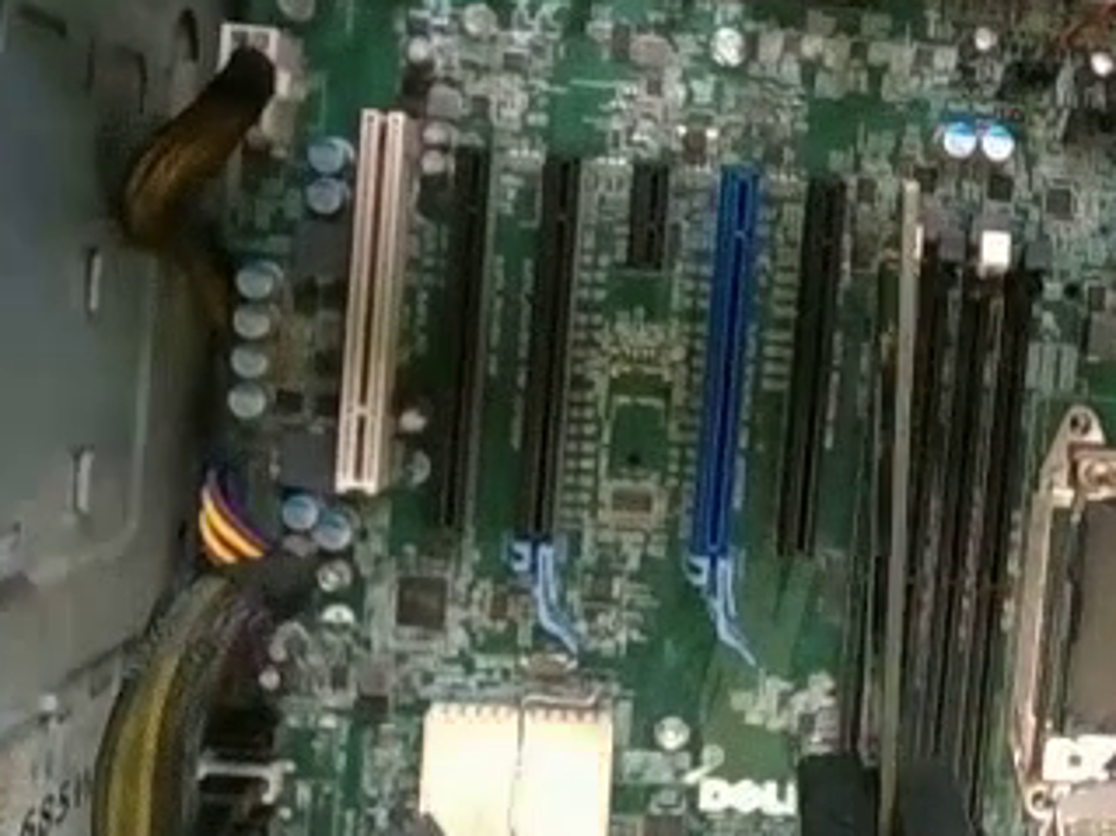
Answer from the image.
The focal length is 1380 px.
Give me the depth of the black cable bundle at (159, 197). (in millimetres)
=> Roughly 256mm from the viewpoint.
